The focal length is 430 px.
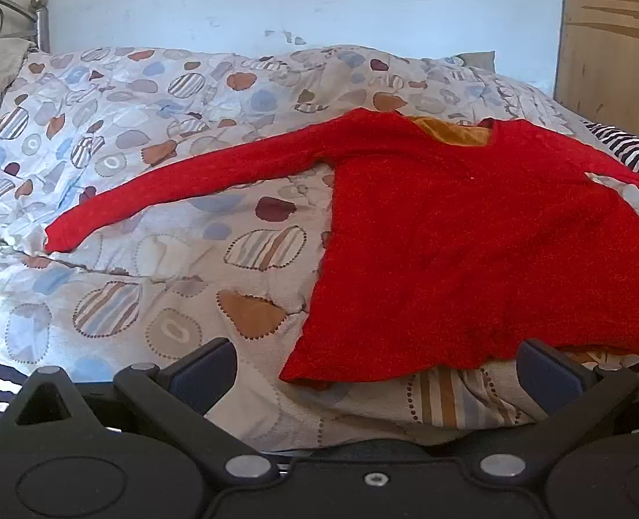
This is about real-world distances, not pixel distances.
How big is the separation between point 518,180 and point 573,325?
28.5 cm

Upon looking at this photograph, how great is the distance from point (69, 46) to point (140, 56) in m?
1.137

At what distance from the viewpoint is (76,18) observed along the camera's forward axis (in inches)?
59.08

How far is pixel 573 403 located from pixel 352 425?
22.8 cm

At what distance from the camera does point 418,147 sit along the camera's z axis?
0.605m

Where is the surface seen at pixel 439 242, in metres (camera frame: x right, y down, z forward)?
(0.105, -0.015, 0.374)

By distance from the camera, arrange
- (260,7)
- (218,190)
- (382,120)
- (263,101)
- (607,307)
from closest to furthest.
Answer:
1. (607,307)
2. (218,190)
3. (382,120)
4. (263,101)
5. (260,7)

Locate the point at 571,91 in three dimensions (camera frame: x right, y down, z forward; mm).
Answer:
(978, -662, 1403)

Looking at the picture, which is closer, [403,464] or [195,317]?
[403,464]

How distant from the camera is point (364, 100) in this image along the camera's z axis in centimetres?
76.9

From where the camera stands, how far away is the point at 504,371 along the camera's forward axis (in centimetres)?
27.7

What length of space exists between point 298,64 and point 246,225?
643 millimetres

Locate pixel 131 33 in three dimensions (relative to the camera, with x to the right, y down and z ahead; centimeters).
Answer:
(-83.4, -93.4, 154.5)

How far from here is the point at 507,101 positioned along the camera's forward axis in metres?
0.804

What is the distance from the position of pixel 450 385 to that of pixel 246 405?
14.4 cm

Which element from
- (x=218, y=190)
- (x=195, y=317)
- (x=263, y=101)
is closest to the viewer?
(x=195, y=317)

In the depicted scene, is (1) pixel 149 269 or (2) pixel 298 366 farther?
(1) pixel 149 269

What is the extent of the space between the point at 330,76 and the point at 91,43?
141.8 centimetres

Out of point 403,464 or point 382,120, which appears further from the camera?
point 382,120

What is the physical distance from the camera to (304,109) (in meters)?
0.742

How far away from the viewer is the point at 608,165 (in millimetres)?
590

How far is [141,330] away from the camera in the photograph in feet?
1.129

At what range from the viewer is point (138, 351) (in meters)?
0.328
